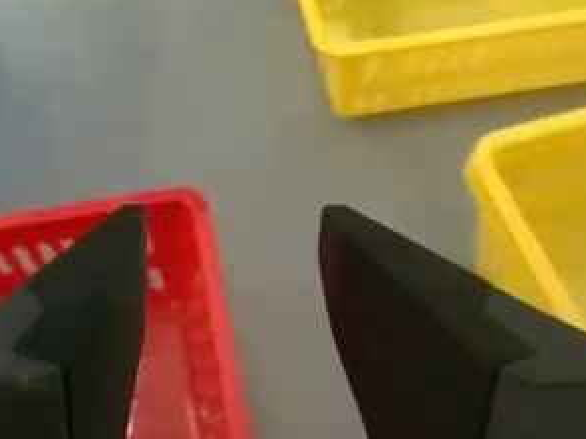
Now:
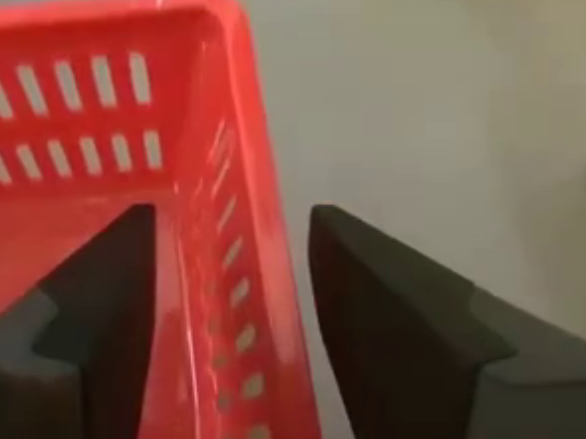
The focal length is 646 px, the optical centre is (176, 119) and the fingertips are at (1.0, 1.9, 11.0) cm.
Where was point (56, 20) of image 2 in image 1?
[72, 216]
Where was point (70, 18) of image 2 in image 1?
[82, 214]
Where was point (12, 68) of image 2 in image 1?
[36, 245]
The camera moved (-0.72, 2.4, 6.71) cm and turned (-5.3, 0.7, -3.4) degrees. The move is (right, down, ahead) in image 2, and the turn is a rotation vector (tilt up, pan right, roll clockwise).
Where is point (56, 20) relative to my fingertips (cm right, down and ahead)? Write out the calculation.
Same point in image 1: (72, 216)
Lens distortion: small
Corrected for the turn = (72, 216) rotated by (5.3, -0.7, 3.4) degrees = (61, 149)
Parallax in y = 149 - 20 = 129 px
Pixels from centre = 149 - 119 = 30 px
Depth = (focal length × move down - pixels from centre × move ahead) / parallax = (646 × 2.4 - 30 × 6.71) / 129 = (1550.4 - 201.3) / 129 = 1349.1 / 129 = 10.5 cm
Right of the camera = (x - centre x) × depth / focal length = (56 - 176) × 10.5 / 646 = -2.0 cm
Down from the camera = (y - centre y) × depth / focal length = (20 - 119) × 10.5 / 646 = -1.6 cm
Offset = (right, down, depth) - fingertips = (-2.0, -1.6, 10.5) - (1.0, 1.9, 11.0) = (-3.0, -3.5, -0.5) cm
Between the fingers? no
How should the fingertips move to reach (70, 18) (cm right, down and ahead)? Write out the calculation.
Same point in image 1: (82, 214)
Lens distortion: small
Corrected for the turn = (82, 214) rotated by (5.3, -0.7, 3.4) degrees = (71, 148)
Parallax in y = 148 - 18 = 130 px
Pixels from centre = 148 - 119 = 29 px
Depth = (focal length × move down - pixels from centre × move ahead) / parallax = (646 × 2.4 - 29 × 6.71) / 130 = (1550.4 - 194.59) / 130 = 1355.81 / 130 = 10.4 cm
Right of the camera = (x - centre x) × depth / focal length = (70 - 176) × 10.4 / 646 = -1.7 cm
Down from the camera = (y - centre y) × depth / focal length = (18 - 119) × 10.4 / 646 = -1.6 cm
Offset = (right, down, depth) - fingertips = (-1.7, -1.6, 10.4) - (1.0, 1.9, 11.0) = (-2.7, -3.5, -0.6) cm
Between the fingers? no
